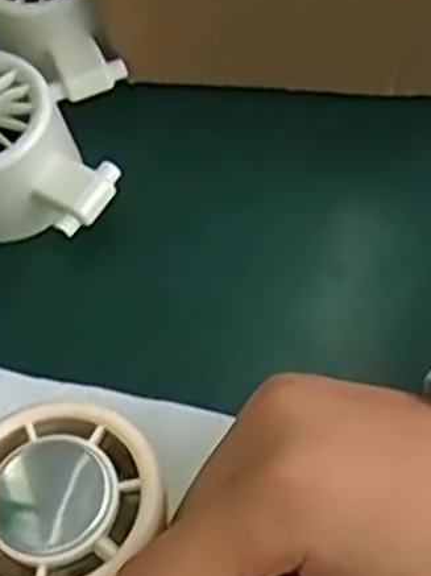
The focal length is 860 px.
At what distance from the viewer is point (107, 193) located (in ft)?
1.046

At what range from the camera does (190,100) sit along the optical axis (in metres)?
0.358

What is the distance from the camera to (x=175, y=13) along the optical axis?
319 mm

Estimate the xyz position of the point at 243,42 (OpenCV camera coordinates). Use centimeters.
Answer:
(1.1, -9.5, 33.3)

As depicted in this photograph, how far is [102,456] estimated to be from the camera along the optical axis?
0.777 feet

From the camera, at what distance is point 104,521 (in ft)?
0.754

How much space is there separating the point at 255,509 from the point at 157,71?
206mm

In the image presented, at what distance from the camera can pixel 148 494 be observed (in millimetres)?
232

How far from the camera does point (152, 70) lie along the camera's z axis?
349 mm

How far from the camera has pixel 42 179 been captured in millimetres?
315

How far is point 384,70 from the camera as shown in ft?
1.098

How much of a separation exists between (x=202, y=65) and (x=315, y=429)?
186 mm

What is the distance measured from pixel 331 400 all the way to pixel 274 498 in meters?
0.036

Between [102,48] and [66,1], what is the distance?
0.069 feet

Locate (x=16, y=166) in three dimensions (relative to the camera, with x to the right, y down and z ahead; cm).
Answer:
(-6.8, -4.2, 31.0)

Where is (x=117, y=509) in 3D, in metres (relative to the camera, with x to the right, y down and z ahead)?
(-0.025, 0.059, 0.238)
